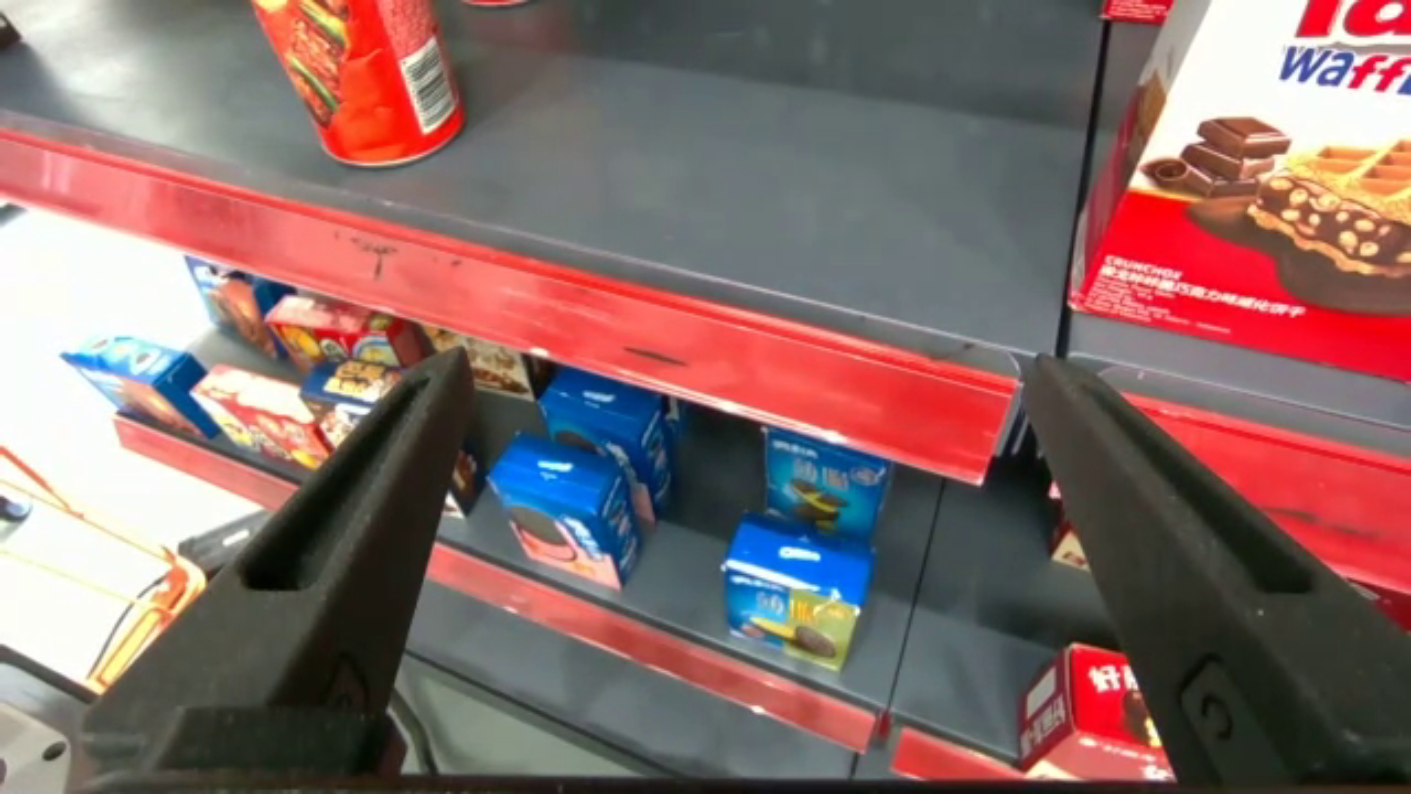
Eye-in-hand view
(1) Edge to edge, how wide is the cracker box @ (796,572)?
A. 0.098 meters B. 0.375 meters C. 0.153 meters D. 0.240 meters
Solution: A
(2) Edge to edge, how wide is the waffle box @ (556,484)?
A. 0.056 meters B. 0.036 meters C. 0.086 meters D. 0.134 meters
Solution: D
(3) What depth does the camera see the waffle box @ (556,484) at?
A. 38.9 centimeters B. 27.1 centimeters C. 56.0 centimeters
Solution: C
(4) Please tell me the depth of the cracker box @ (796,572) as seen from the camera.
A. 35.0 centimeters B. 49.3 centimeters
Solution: B
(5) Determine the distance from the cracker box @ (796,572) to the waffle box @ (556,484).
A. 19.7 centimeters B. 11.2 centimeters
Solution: A
